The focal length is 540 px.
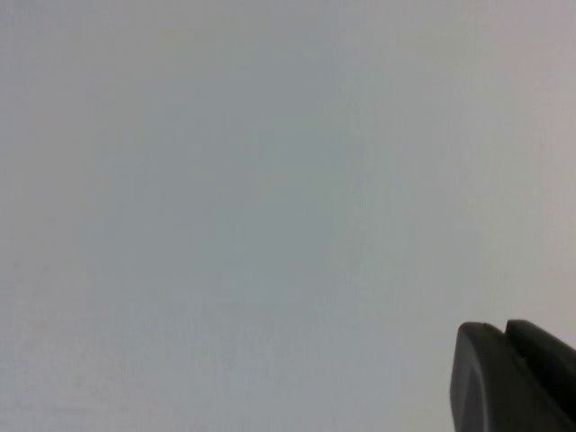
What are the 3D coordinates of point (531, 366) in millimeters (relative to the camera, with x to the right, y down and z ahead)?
(42, 24, 93)

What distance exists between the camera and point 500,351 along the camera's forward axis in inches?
3.75

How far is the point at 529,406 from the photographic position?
79mm

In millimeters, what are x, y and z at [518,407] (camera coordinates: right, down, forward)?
(34, 26, 79)

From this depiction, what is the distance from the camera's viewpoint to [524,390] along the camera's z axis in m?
0.083

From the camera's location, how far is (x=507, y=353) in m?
0.095

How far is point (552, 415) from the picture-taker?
3.02 inches

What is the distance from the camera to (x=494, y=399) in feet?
0.268

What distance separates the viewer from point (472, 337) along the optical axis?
0.342 ft

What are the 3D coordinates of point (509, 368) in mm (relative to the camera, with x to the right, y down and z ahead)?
(37, 24, 89)

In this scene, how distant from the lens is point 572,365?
0.090 meters

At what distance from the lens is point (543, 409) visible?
0.078 m
